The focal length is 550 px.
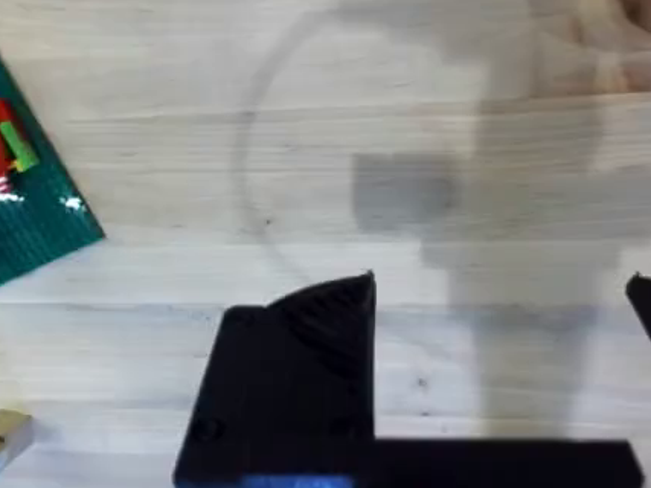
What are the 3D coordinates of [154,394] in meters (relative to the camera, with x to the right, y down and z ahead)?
(-0.138, 0.122, 0.466)

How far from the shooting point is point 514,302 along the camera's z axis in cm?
37.2

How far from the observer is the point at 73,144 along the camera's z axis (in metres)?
0.412

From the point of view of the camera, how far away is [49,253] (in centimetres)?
44.1

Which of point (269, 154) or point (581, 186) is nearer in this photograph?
point (581, 186)

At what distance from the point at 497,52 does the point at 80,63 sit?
10.86 inches

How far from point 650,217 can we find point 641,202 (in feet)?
0.039

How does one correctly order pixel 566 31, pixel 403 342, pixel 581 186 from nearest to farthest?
1. pixel 566 31
2. pixel 581 186
3. pixel 403 342

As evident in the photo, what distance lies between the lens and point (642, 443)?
1.248 ft

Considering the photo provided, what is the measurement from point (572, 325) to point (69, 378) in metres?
0.400

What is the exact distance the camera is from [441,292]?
1.256ft

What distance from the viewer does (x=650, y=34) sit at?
0.853ft

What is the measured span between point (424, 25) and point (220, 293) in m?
0.236

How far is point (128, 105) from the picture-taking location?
39.4cm

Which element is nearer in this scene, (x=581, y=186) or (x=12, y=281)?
(x=581, y=186)

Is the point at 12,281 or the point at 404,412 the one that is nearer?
the point at 404,412

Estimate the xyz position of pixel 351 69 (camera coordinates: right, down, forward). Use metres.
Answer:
(0.017, -0.111, 0.353)

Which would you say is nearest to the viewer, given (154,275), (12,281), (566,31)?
(566,31)

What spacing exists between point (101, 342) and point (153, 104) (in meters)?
0.197

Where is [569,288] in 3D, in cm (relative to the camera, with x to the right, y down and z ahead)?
(16.4, 3.0, 36.1)

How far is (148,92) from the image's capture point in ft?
1.273

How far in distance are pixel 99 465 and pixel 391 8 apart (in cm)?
44.4

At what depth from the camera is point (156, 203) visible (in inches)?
16.22
